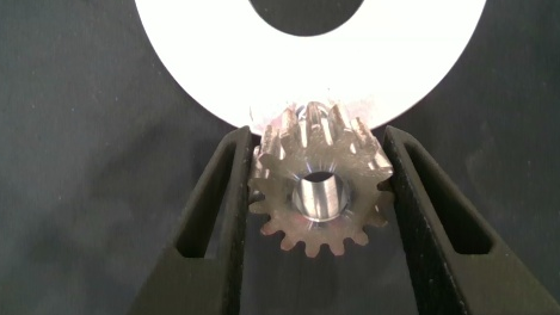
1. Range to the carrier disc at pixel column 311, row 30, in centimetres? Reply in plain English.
The range from the camera to the carrier disc at pixel column 311, row 30 is 15.7 cm.
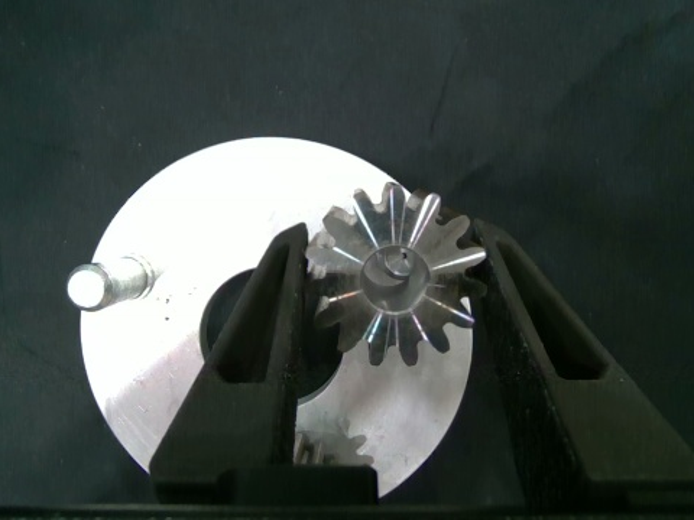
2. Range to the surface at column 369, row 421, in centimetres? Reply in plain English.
The range from the camera to the surface at column 369, row 421 is 16.2 cm.
